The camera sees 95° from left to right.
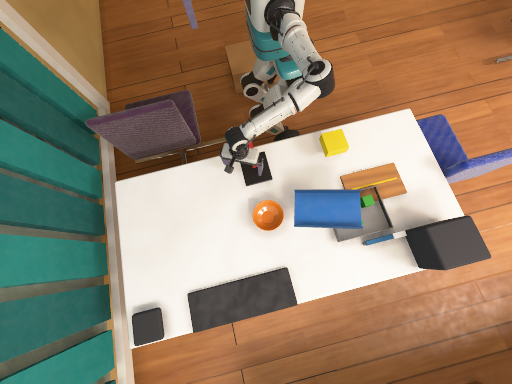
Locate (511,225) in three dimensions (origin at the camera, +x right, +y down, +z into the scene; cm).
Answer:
(180.5, 23.7, 164.3)

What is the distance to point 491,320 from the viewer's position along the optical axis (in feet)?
4.893

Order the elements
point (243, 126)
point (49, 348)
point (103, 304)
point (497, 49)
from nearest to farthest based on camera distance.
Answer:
point (243, 126)
point (49, 348)
point (103, 304)
point (497, 49)

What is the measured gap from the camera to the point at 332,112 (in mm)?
1947

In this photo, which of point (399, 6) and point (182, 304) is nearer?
point (182, 304)

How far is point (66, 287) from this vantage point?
994 mm

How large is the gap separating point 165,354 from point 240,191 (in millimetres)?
1293

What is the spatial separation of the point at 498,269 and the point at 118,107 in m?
3.157

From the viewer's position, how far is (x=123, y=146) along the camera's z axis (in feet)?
4.007

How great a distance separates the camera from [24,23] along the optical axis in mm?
1001

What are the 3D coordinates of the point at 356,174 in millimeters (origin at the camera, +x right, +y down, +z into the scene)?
(427, -74, 989)

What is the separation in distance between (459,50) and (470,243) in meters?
2.207

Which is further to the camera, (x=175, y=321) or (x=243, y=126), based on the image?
(x=175, y=321)

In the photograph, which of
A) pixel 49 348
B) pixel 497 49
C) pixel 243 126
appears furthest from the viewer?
pixel 497 49

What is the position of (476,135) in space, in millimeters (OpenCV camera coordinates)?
(1742, -446, 1837)

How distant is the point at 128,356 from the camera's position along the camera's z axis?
1.117 meters

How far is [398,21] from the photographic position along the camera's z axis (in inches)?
85.68

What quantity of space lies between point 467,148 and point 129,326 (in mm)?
2470

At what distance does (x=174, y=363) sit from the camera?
1502 mm

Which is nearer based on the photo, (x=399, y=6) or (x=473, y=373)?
(x=473, y=373)

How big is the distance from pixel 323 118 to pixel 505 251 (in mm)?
1577

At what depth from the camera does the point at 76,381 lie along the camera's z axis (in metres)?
0.855

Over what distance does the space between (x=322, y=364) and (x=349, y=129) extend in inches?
56.36
